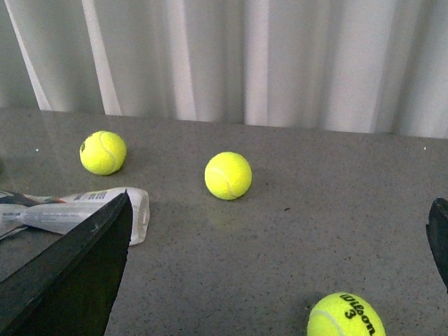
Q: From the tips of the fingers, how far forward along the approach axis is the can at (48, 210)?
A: 22.2 centimetres from the fingertips.
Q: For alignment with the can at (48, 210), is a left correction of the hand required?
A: yes
